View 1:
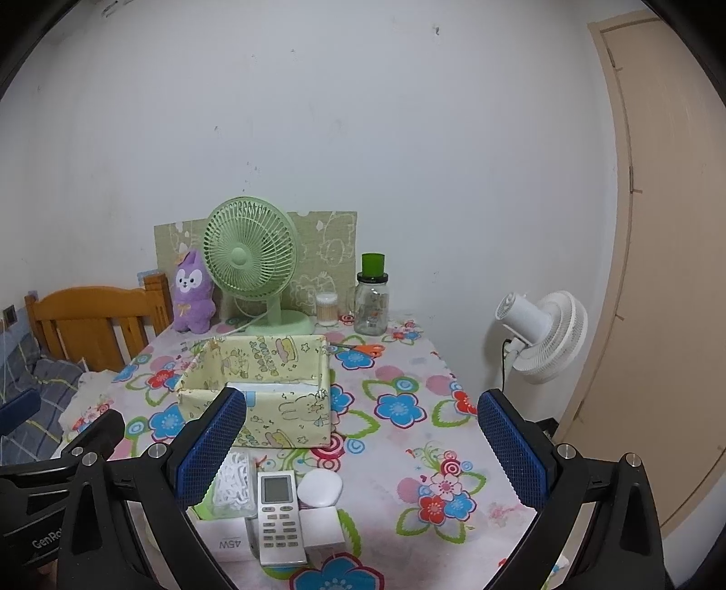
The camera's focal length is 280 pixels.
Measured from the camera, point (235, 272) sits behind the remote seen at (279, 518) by 291 mm.
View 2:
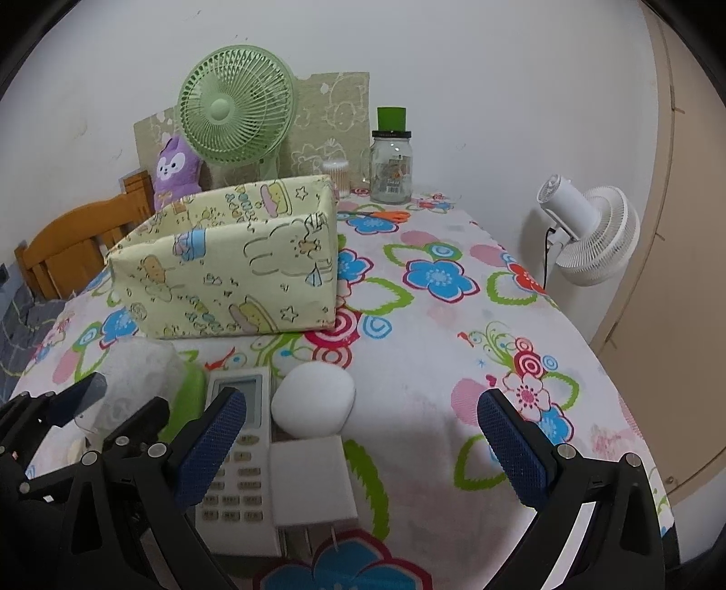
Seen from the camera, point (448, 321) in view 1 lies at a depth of 844 mm.
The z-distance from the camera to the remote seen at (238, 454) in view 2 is 127 mm.
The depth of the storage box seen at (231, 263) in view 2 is 176 mm.
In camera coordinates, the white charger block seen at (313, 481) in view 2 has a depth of 114 mm.
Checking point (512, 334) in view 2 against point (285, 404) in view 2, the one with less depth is point (285, 404) in view 2.
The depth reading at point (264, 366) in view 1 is 440 mm.
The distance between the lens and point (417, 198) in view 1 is 703 mm.
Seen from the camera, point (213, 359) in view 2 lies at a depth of 205 mm.
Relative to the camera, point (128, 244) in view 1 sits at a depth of 631 mm.
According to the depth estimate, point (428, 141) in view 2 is 549 mm from the camera.
